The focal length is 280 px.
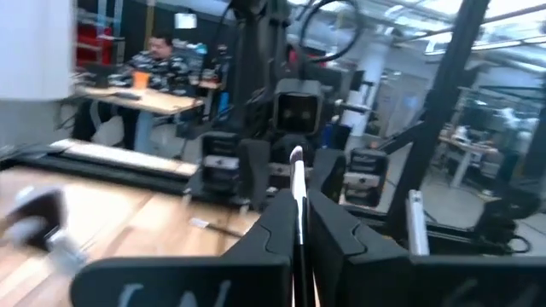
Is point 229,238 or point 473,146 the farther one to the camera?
point 473,146

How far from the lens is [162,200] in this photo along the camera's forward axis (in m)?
0.487

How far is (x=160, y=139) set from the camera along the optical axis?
217.6 cm

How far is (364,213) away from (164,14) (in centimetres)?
386.1

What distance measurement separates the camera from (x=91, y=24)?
3.403 m

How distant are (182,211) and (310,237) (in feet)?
1.383

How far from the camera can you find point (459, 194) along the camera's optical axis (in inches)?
148.13

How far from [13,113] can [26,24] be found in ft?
9.565

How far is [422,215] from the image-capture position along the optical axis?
0.511 meters

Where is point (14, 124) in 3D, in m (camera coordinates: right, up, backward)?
(-2.146, 0.254, -2.257)

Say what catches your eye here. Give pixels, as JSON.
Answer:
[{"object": "brush", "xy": [298, 196]}]

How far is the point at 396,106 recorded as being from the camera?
4036mm

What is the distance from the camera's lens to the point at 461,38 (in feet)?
1.510

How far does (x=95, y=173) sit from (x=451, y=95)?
2.132 feet

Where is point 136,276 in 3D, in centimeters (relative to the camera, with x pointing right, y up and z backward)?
(-1.7, -1.5, -3.4)

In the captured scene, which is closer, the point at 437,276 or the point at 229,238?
the point at 437,276

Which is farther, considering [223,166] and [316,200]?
[223,166]

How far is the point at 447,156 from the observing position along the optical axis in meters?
3.886
